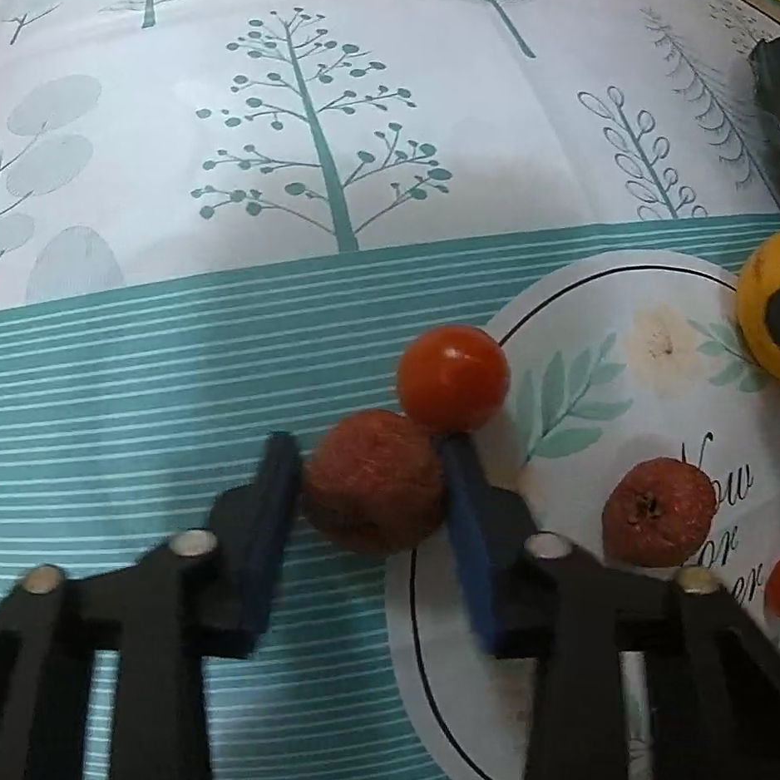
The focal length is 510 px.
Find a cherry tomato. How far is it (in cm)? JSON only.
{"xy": [453, 377], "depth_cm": 11.2}
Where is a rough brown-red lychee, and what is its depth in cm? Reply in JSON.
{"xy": [372, 481], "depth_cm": 10.3}
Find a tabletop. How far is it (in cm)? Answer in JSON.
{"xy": [33, 422], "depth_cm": 12.3}
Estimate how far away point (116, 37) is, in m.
0.182
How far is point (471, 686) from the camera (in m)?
0.106
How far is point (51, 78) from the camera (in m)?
0.172
